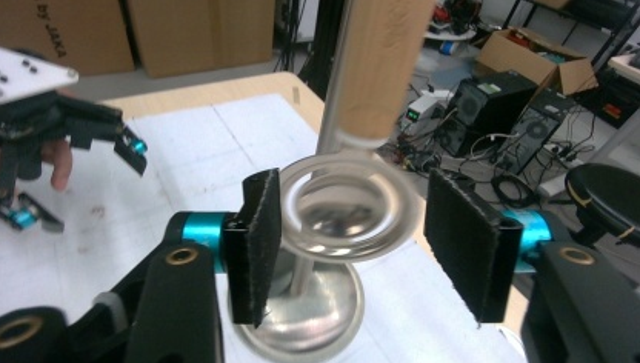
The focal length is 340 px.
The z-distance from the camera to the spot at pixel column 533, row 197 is 1566 mm.
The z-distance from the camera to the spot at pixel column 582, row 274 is 59 mm.
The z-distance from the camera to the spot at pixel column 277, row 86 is 705 mm.
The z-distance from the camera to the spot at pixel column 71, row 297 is 328 mm.
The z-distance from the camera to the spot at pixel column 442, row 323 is 367 mm.
